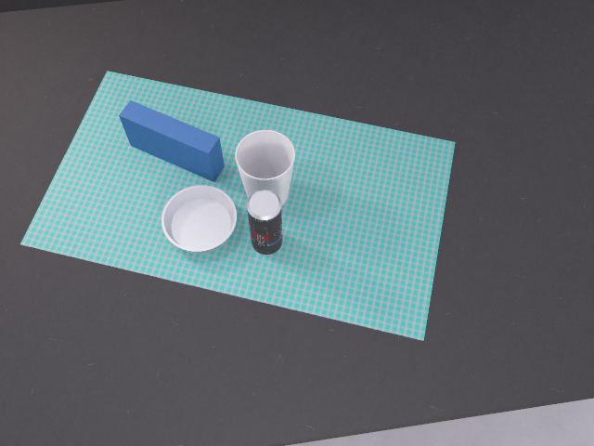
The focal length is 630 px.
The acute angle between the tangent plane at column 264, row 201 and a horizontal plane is 0 deg.
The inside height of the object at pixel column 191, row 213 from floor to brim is 2.6 centimetres.
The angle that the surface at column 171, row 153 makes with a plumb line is 0 deg.
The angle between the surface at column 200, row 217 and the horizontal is 0 deg.
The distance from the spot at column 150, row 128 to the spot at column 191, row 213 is 15.9 centimetres.
